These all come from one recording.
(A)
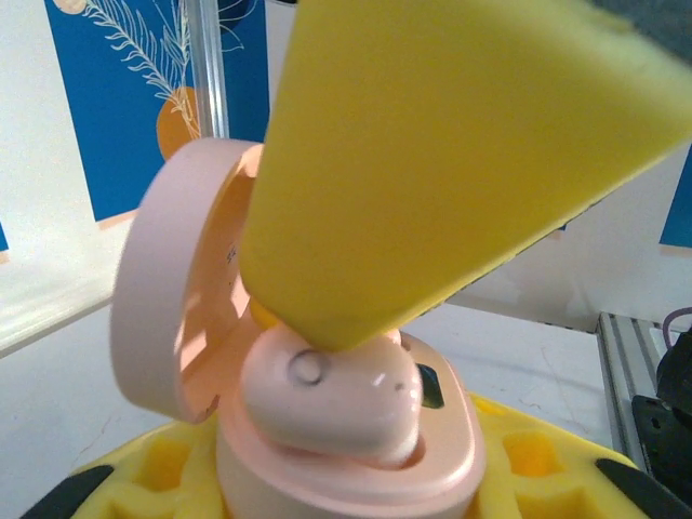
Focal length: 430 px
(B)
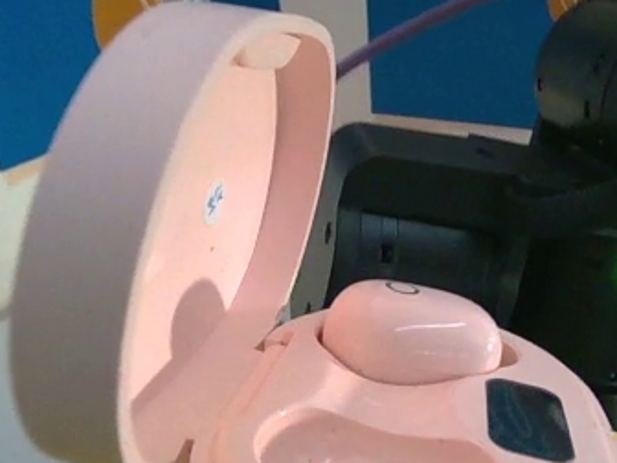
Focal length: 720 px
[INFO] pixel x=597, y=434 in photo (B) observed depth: 8.3 centimeters
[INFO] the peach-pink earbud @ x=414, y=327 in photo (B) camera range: 9.6 centimeters
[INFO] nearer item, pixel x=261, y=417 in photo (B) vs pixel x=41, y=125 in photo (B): pixel x=261, y=417 in photo (B)
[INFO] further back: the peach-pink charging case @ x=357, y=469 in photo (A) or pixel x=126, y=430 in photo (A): pixel x=126, y=430 in photo (A)
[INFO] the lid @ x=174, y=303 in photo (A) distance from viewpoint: 7.2 centimeters
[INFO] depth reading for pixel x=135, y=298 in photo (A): 7.1 centimeters
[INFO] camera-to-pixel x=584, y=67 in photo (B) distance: 21.4 centimeters
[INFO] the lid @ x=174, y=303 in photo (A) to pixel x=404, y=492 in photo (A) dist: 4.7 centimeters
